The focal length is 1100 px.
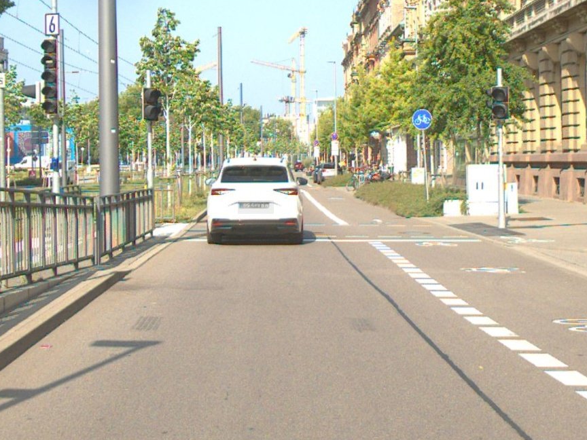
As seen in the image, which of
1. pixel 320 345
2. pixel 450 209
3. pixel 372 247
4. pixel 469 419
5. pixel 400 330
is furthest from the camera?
pixel 450 209

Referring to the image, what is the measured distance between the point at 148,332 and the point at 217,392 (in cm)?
267

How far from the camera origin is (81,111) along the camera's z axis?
246 ft

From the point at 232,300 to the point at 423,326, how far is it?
2449 mm

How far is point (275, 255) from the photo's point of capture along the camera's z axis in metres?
17.6

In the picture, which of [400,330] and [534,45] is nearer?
[400,330]

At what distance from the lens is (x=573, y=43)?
37143 mm

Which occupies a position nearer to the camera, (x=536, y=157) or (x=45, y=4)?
(x=45, y=4)

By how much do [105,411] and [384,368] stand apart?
2.25 m

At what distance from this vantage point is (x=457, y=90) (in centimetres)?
3321

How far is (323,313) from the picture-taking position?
36.2 ft

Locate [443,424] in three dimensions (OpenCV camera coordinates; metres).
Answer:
(0.89, 1.14, 6.54)

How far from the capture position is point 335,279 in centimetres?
1399

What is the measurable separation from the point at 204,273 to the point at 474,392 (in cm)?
786

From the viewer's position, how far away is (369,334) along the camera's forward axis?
9707mm

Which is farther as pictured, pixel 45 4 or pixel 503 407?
pixel 45 4

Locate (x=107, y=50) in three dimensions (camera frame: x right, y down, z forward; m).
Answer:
(-3.14, -2.73, 18.41)

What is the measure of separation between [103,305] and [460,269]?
5806 millimetres

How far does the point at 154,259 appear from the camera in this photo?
56.3ft

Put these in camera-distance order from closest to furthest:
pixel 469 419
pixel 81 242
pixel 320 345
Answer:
pixel 469 419, pixel 320 345, pixel 81 242

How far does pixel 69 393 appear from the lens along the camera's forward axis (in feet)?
23.6

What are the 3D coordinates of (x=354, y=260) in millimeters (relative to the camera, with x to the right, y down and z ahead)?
(941, 588, 16869)

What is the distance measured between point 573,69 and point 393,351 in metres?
31.5
